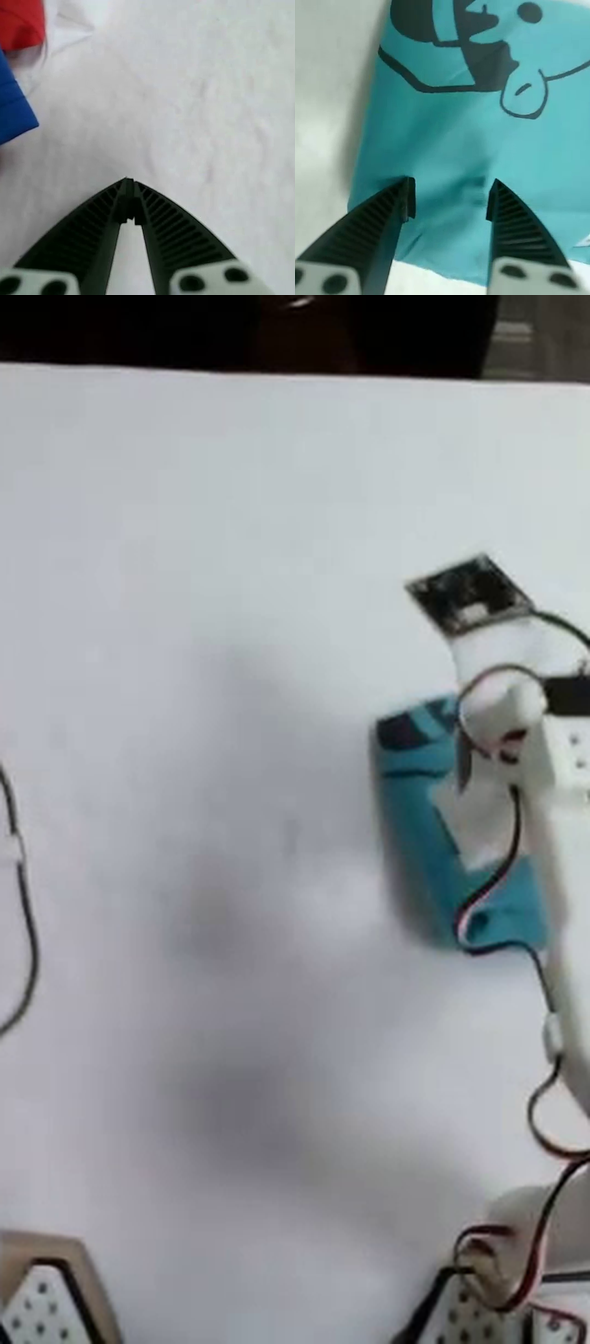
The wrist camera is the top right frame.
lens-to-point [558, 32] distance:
135 millimeters
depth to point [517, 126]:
148 millimeters
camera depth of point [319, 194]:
159 millimeters
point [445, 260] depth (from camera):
169 millimeters
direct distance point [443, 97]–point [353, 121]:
50 millimeters
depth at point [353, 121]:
148 millimeters
